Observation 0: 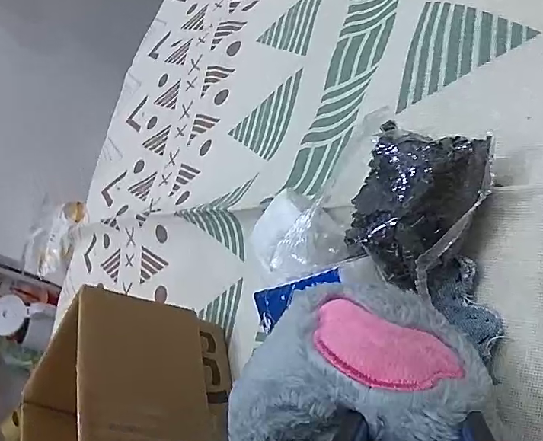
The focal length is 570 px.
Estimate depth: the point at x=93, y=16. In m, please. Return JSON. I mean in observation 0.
{"estimate_m": 1.545}
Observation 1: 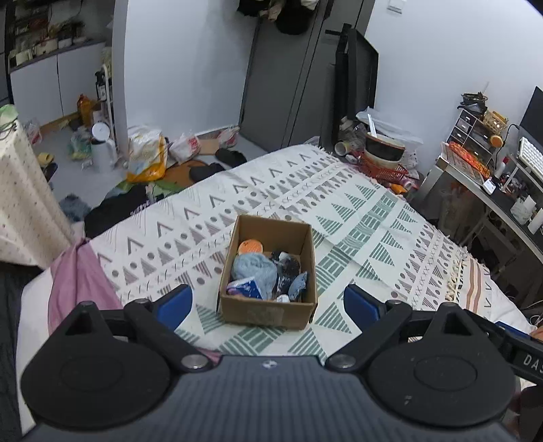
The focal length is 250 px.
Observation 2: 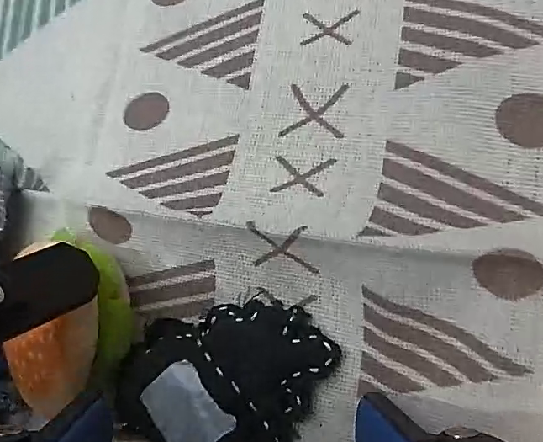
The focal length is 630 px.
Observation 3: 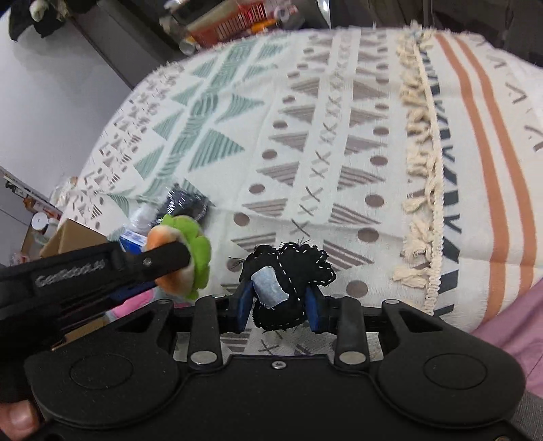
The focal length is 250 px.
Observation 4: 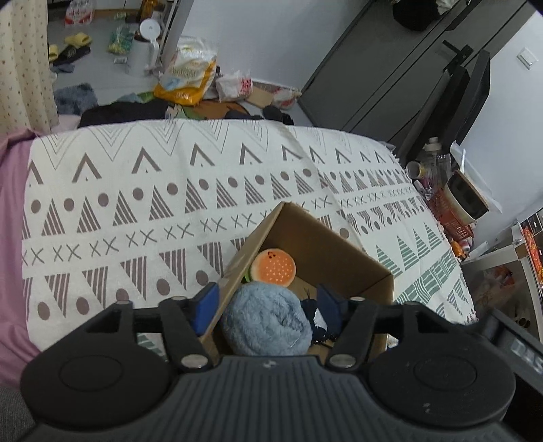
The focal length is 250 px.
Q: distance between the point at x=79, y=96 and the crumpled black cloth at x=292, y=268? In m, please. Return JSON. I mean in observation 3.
{"estimate_m": 1.681}
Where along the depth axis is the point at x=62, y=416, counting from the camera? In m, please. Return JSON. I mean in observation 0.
{"estimate_m": 0.394}
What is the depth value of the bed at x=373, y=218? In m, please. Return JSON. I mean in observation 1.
{"estimate_m": 0.717}
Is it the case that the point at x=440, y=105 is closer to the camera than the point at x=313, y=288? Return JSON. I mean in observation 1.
{"estimate": false}
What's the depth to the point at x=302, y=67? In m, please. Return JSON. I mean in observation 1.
{"estimate_m": 1.308}
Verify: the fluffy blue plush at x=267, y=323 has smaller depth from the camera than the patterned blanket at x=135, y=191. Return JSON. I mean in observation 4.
{"estimate": true}
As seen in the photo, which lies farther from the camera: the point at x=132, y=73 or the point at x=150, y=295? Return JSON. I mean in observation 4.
{"estimate": "point at x=132, y=73"}
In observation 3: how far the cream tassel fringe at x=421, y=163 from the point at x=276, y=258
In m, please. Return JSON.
{"estimate_m": 0.174}
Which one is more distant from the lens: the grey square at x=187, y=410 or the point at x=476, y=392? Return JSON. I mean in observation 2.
{"estimate": "grey square at x=187, y=410"}
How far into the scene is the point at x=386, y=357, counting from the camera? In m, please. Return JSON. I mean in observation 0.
{"estimate_m": 0.136}
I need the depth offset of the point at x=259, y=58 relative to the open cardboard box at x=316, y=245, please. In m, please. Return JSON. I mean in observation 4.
{"estimate_m": 0.897}
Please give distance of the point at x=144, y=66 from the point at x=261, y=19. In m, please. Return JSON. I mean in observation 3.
{"estimate_m": 1.096}
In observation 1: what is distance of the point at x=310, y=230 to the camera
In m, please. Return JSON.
{"estimate_m": 0.508}
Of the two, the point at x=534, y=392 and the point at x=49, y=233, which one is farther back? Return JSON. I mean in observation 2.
{"estimate": "point at x=49, y=233"}
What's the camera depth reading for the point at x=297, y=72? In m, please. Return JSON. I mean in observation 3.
{"estimate_m": 0.325}
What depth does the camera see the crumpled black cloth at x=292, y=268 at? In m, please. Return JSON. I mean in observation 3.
{"estimate_m": 0.133}
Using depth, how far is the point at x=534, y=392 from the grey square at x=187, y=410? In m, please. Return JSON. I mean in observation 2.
{"estimate_m": 0.087}
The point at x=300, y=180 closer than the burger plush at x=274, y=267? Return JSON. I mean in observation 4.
{"estimate": false}
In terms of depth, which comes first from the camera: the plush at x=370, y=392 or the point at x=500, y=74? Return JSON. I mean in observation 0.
{"estimate": "plush at x=370, y=392"}
